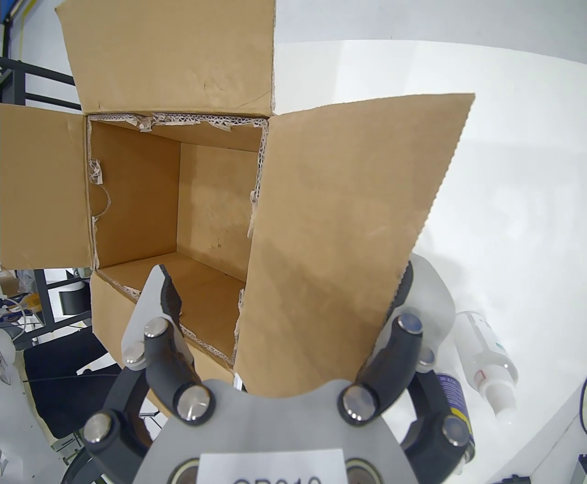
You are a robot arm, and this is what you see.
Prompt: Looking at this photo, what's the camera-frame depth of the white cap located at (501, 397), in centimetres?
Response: 15.1 centimetres from the camera.

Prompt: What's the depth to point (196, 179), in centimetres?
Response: Maybe 41.1 centimetres.

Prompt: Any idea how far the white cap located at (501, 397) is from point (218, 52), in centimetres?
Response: Best guess: 32.9 centimetres.

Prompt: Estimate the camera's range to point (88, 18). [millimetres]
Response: 198 millimetres, roughly.

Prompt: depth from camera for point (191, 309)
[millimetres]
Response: 303 millimetres or so.

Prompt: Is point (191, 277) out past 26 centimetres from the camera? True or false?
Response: true

